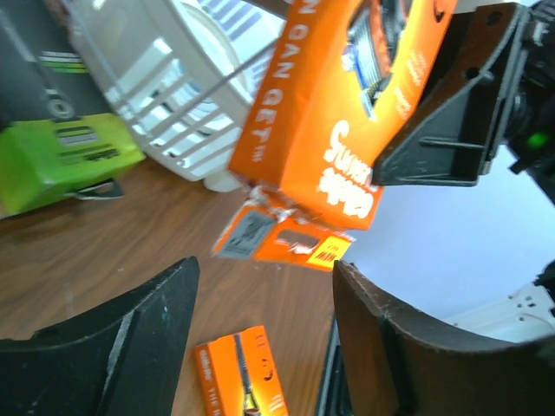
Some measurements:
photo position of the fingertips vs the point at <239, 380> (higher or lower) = Higher.
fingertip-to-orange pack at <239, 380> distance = 26.6 centimetres.
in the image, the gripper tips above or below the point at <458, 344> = Above.
